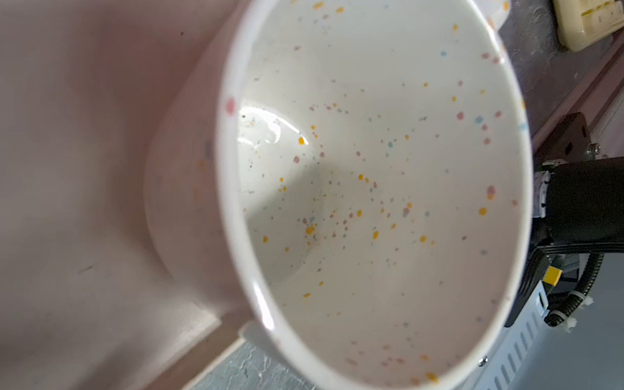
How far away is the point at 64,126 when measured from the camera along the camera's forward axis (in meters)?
0.115

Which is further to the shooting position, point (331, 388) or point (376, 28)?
point (376, 28)

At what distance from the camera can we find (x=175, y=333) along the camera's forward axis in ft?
0.429

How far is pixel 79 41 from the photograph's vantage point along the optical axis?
120 millimetres

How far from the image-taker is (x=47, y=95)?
0.113m

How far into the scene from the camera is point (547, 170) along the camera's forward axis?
0.273m

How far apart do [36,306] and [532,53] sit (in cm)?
37.3

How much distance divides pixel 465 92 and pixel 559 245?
20.7 centimetres

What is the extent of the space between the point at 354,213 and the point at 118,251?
0.092m

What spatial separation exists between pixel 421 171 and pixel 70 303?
126 millimetres

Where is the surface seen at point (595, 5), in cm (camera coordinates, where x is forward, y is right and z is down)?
(33.4, 24.3, -15.2)

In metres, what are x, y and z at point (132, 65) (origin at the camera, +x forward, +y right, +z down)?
(0.129, -0.068, -0.045)

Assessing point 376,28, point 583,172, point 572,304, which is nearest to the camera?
point 376,28

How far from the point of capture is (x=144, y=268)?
126mm

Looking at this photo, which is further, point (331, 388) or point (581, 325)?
point (581, 325)

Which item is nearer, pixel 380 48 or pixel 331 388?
pixel 331 388

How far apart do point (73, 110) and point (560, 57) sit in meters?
0.392

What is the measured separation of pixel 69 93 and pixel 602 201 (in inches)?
11.12

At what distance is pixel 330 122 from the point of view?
14.1 centimetres

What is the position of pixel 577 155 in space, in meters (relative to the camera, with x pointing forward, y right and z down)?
(0.331, 0.232, -0.032)

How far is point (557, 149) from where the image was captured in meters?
0.312

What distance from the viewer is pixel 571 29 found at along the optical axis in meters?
0.329

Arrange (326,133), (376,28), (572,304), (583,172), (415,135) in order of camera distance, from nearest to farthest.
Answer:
(376,28) < (415,135) < (326,133) < (583,172) < (572,304)
